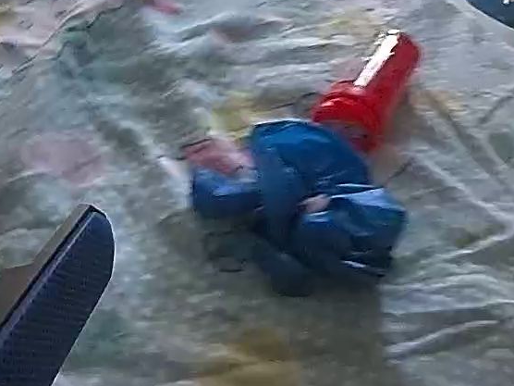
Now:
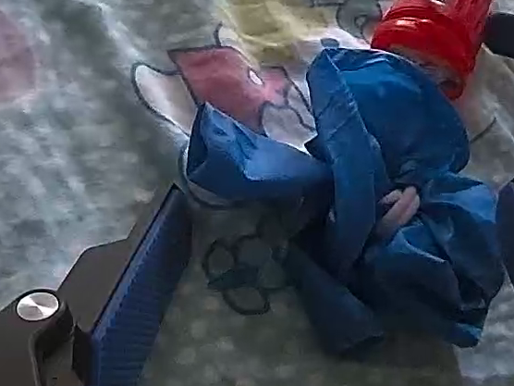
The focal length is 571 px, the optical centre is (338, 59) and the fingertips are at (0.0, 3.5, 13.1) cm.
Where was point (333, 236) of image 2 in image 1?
[268, 222]
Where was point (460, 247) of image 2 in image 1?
[350, 220]
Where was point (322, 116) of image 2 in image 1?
[256, 160]
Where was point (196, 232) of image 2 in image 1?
[197, 232]
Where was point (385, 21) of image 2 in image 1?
[318, 106]
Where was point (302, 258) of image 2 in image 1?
[259, 240]
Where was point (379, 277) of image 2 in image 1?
[298, 241]
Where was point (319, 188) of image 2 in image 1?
[257, 197]
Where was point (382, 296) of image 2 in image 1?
[302, 252]
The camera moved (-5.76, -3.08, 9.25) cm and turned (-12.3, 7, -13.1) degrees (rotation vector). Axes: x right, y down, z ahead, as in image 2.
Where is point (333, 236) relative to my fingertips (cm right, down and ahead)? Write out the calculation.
In image 1: (268, 222)
Lens distortion: small
With the camera's turn undone = (268, 222) rotated by (12.3, -7, 13.1) degrees = (178, 71)
Shift in y = 71 − 236 = -165 px
Pixels from centre = 71 − 59 = 12 px
Depth = (focal length × move down − pixels from centre × move ahead) ÷ shift = (571 × (-3.08) − 12 × 9.25) ÷ (-165) = (-1758.68 − 111) ÷ (-165) = -1869.68 ÷ (-165) = 11.3 cm
Right of the camera = (x − centre x) × depth ÷ focal length = (333 − 338) × 11.3 ÷ 571 = -0.1 cm
Down from the camera = (y − centre y) × depth ÷ focal length = (236 − 59) × 11.3 ÷ 571 = 3.5 cm
From the fingertips = (right, down, depth) − fingertips = (-0.1, 3.5, 11.3) − (0.0, 3.5, 13.1) = (-0.1, 0.0, -1.8) cm
Between the fingers? yes
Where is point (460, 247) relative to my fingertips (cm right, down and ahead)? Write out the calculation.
In image 1: (350, 220)
Lens distortion: large, but it has little effect on this depth
With the camera's turn undone = (350, 220) rotated by (12.3, -7, 13.1) degrees = (259, 86)
Shift in x = 259 − 460 = -201 px
Pixels from centre = 259 − 338 = -79 px
Depth = (focal length × move right − pixels from centre × move ahead) ÷ shift = (571 × (-5.76) − (-79) × 9.25) ÷ (-201) = (-3288.96 − (-730.75)) ÷ (-201) = -2558.21 ÷ (-201) = 12.7 cm
Right of the camera ≈ 2.9 cm
Down from the camera ≈ 4.4 cm
From the fingertips = (right, down, depth) − fingertips = (2.9, 4.4, 12.7) − (0.0, 3.5, 13.1) = (2.9, 0.9, -0.4) cm
Between the fingers? maybe
